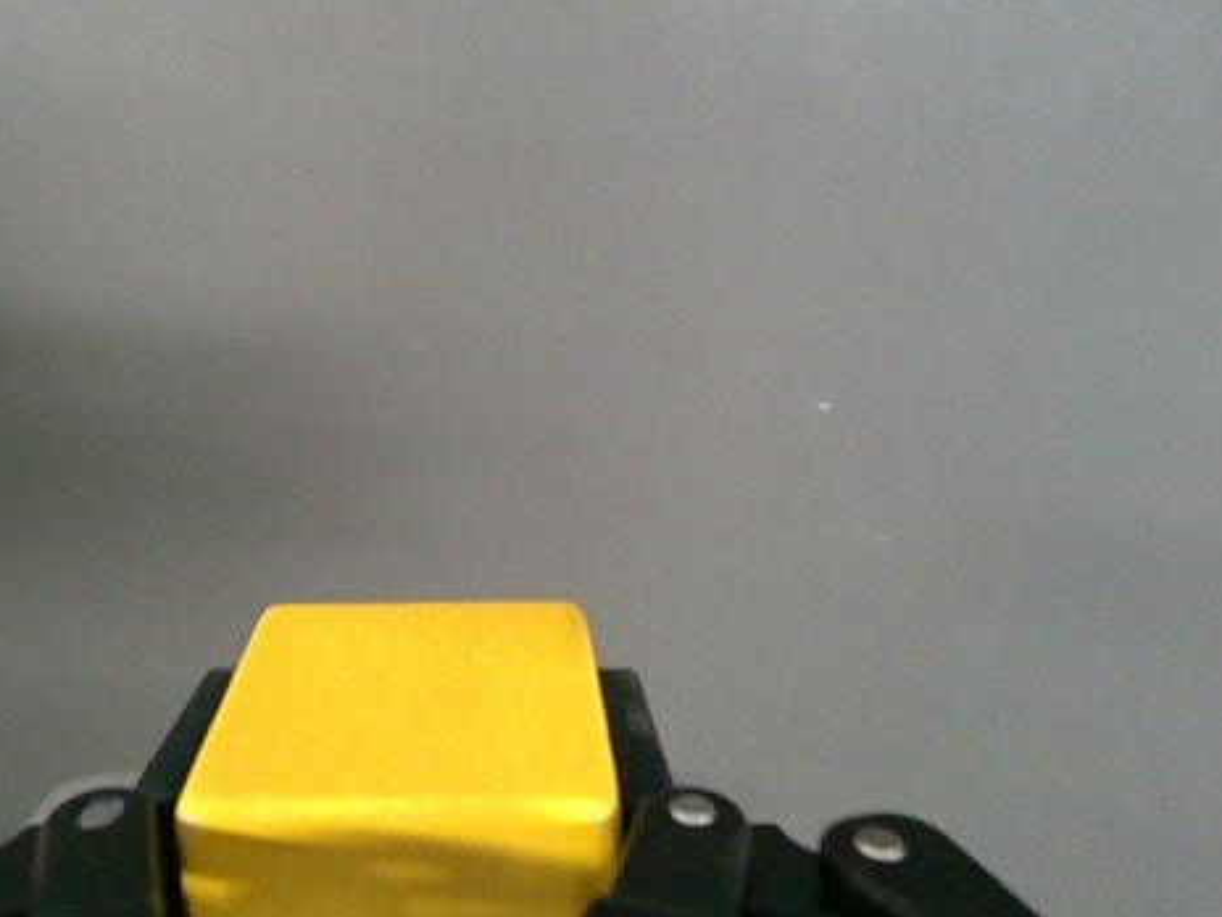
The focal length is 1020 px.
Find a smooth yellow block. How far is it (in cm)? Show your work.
Location: (398, 807)
Edges: (180, 803), (617, 803)
Size in the image = 617 - 180 = 437 px
Real size ≈ 5.0 cm
Depth = focal length * real size / size in the image = 1020 * 5.0 / 437 = 11.7 cm
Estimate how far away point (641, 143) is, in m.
0.516
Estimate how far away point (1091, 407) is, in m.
0.538
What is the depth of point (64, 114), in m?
0.532
